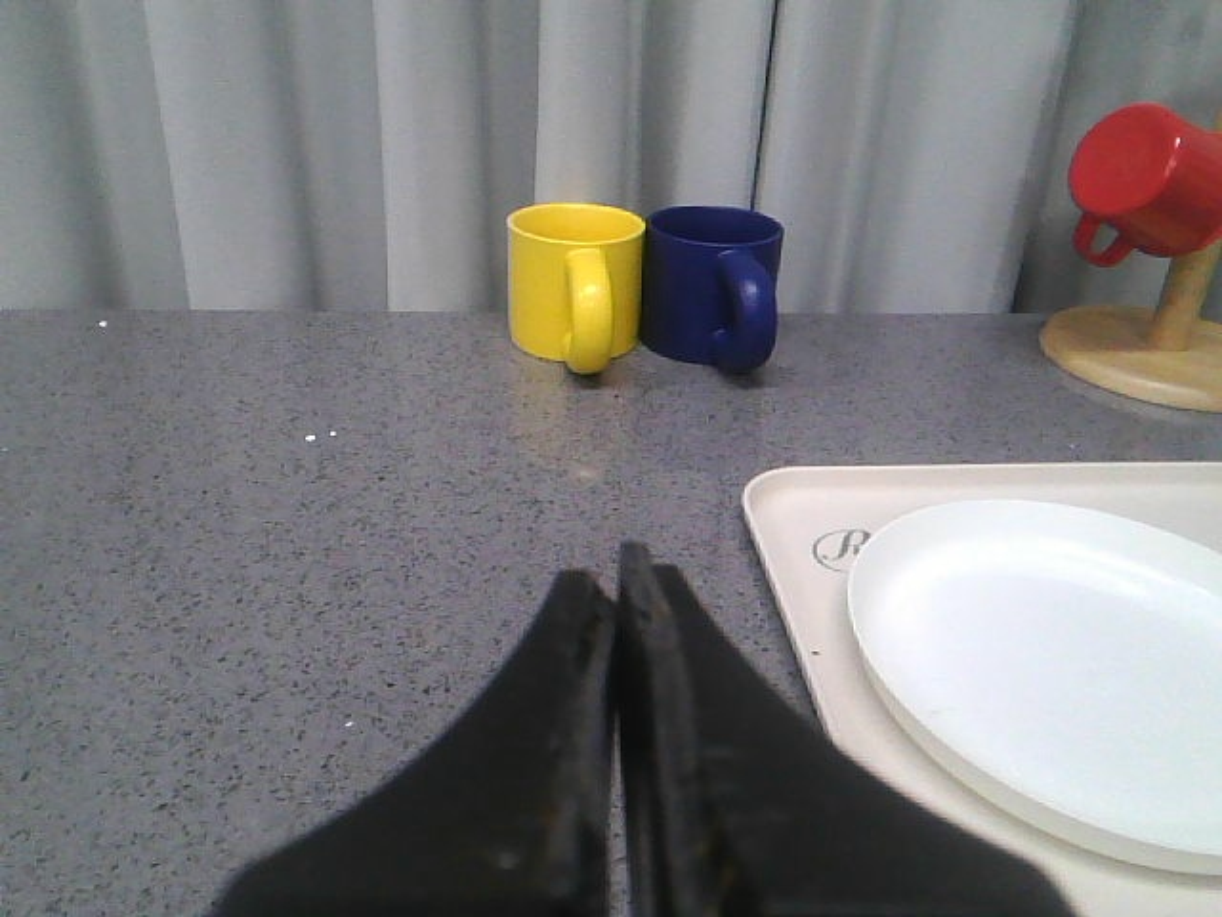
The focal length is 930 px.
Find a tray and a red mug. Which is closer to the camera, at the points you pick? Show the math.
Tray: pixel (812, 516), depth ≈ 44.9 cm
Red mug: pixel (1148, 167), depth ≈ 51.1 cm
Compare the depths: 44.9 < 51.1
Answer: tray
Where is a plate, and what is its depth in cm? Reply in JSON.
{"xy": [1041, 639], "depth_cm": 37.5}
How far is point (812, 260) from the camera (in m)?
0.681
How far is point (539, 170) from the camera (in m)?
0.636
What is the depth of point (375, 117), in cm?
62.5
